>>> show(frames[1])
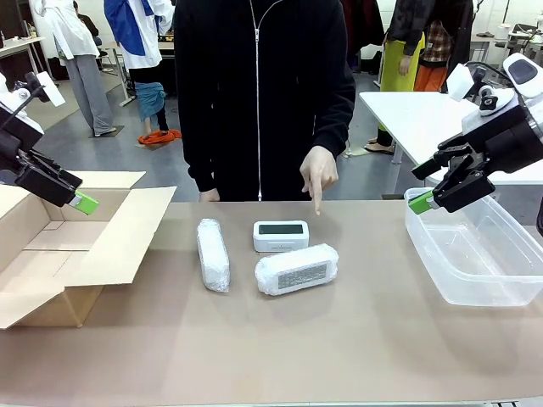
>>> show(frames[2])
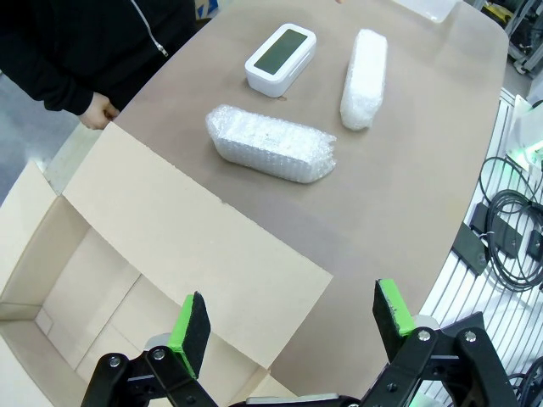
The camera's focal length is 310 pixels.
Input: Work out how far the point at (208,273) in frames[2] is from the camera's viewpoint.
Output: Close to 311 millimetres.
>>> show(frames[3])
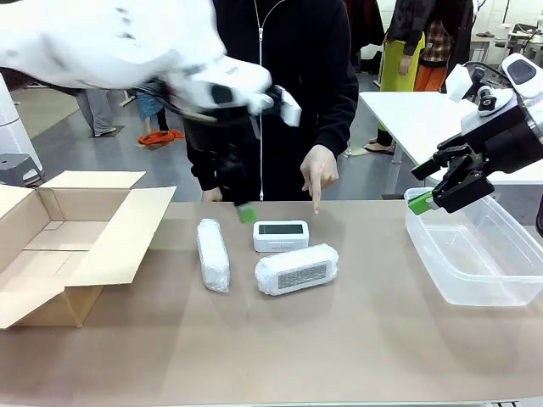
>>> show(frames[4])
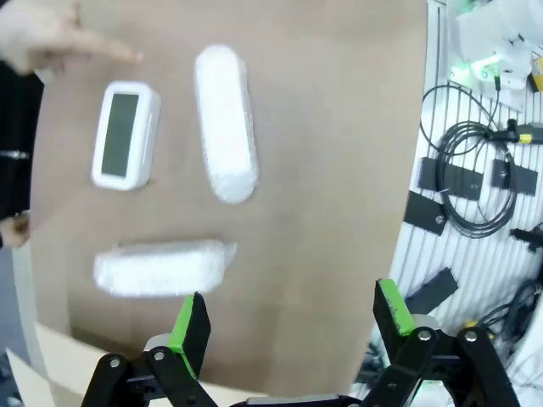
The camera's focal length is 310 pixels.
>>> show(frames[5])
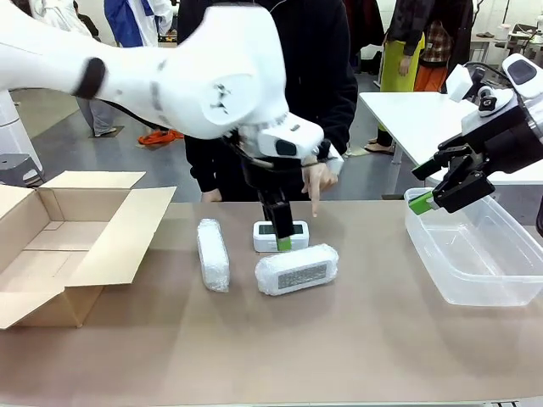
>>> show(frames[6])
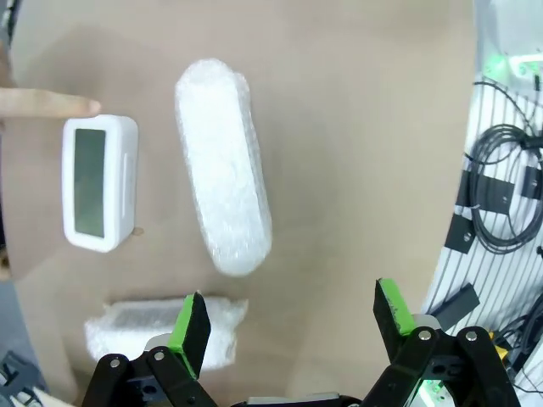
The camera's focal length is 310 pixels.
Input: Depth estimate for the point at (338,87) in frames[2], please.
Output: Estimated at 493 millimetres.
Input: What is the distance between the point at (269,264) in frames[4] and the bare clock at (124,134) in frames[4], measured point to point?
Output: 260 millimetres
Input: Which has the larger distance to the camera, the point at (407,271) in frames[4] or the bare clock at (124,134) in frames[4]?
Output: The point at (407,271) in frames[4], I'd say.
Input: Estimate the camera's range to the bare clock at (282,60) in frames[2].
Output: Approximately 458 millimetres.
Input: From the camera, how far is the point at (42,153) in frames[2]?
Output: It's 1543 millimetres away.
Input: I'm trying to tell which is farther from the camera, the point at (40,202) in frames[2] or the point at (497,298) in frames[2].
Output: The point at (497,298) in frames[2] is farther.
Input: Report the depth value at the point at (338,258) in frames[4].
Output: The depth is 417 millimetres.
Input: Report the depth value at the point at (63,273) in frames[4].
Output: Somewhere near 429 millimetres.
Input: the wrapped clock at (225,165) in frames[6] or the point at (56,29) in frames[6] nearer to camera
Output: The wrapped clock at (225,165) in frames[6] is the nearer one.
